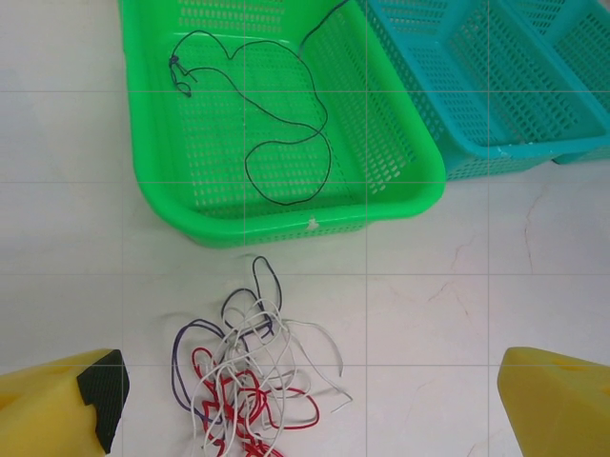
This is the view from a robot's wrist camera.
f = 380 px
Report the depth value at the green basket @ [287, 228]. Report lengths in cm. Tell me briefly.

About 26.7 cm.

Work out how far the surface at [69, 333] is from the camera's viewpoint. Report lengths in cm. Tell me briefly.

Depth: 28.0 cm.

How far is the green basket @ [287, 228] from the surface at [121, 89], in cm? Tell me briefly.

Best guess: 28.0 cm.

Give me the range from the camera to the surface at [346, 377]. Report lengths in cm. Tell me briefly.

Close to 32.2 cm.

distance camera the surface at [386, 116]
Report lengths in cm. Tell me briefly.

39.3 cm.

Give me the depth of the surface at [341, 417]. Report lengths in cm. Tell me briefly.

30.5 cm, roughly.

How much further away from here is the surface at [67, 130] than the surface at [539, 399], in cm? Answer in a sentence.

The surface at [67, 130] is farther by 28.6 cm.

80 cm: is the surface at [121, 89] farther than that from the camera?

no

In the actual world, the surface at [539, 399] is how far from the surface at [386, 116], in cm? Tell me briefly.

Somewhere around 35.1 cm.

